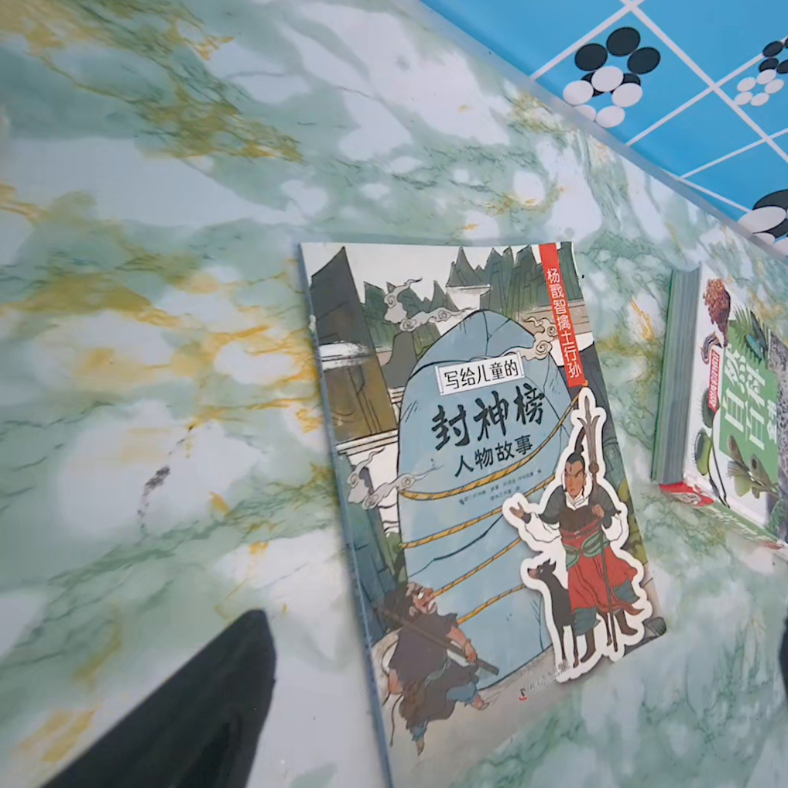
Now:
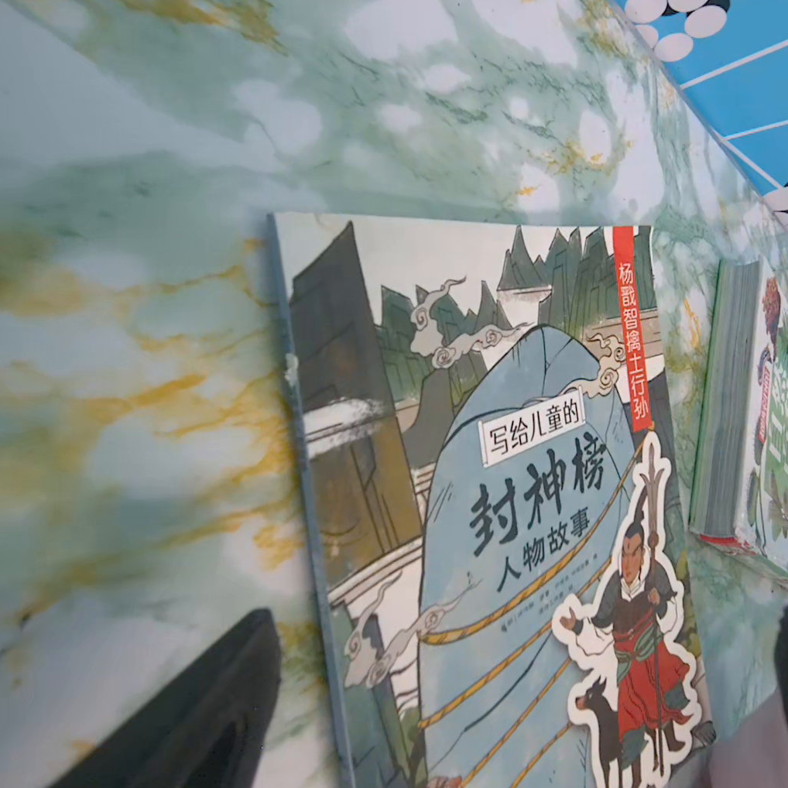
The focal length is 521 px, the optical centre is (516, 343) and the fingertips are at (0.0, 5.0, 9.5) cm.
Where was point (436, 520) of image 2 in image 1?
[406, 421]
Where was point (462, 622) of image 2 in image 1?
[428, 489]
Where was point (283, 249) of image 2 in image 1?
[306, 262]
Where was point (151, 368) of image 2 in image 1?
[243, 320]
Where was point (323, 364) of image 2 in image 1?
[330, 321]
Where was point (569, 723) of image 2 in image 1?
[522, 584]
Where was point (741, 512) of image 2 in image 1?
[689, 461]
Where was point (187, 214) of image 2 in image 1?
[259, 247]
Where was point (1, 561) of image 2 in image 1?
[181, 399]
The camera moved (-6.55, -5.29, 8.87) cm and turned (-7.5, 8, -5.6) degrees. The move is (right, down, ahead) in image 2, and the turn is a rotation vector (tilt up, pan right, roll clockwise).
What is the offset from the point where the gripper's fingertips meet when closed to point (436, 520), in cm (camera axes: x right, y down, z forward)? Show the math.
Match in image 1: (406, 421)
Lens distortion: small
Corrected for the turn = (406, 421) rotated by (7.5, -8, 5.6) degrees = (325, 339)
Disparity in y = 339 - 520 = -181 px
Pixels from centre = 339 - 343 = -4 px
Depth = (focal length · move down - pixels from centre · move ahead) / disparity = (521 · (-5.29) - (-4) · 8.87) / (-181) = (-2756.09 - (-35.48)) / (-181) = -2720.61 / (-181) = 15.0 cm
Right of the camera ≈ -2.3 cm
Down from the camera ≈ 4.8 cm
Offset = (right, down, depth) - fingertips = (-2.3, 4.8, 15.0) - (0.0, 5.0, 9.5) = (-2.3, -0.2, 5.5) cm
Between the fingers? no
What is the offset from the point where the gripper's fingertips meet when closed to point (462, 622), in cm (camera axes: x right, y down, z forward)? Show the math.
Match in image 1: (428, 489)
Lens distortion: small
Corrected for the turn = (428, 489) rotated by (7.5, -8, 5.6) degrees = (343, 409)
Disparity in y = 409 - 622 = -213 px
Pixels from centre = 409 - 343 = 66 px
Depth = (focal length · move down - pixels from centre · move ahead) / disparity = (521 · (-5.29) - 66 · 8.87) / (-213) = (-2756.09 - 585.42) / (-213) = -3341.51 / (-213) = 15.7 cm
Right of the camera ≈ -1.7 cm
Down from the camera ≈ 7.9 cm
Offset = (right, down, depth) - fingertips = (-1.7, 7.9, 15.7) - (0.0, 5.0, 9.5) = (-1.7, 2.9, 6.2) cm
Between the fingers? no
